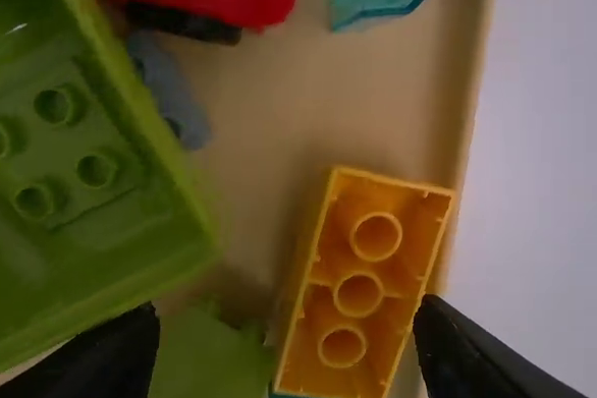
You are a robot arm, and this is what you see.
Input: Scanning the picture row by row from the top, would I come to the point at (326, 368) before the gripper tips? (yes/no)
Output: no
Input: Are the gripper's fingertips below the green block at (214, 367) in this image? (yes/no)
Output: no
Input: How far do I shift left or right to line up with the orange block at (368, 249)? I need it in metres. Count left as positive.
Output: -0.021
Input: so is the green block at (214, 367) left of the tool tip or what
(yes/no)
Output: yes
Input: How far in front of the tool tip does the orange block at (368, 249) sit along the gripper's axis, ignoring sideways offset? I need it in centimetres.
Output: 1.2
